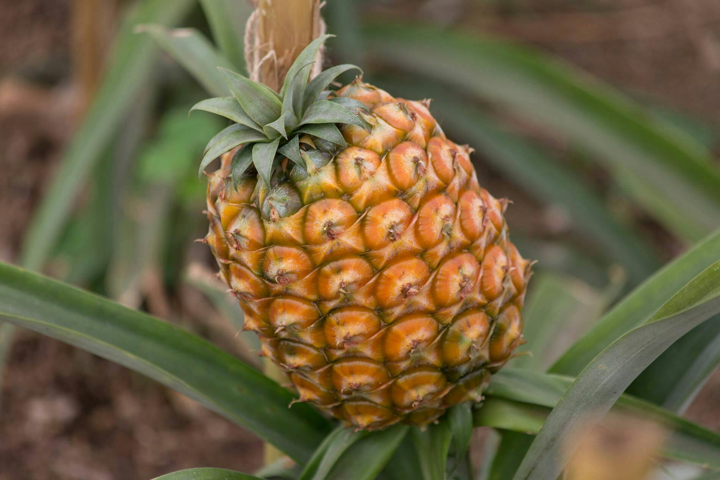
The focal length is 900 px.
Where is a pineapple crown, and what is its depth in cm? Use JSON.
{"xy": [278, 116], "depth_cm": 40.1}
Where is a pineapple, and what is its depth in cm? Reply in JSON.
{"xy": [360, 246], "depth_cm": 38.5}
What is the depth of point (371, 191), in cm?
38.6
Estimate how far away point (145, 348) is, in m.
0.428
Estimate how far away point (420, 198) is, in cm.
39.2
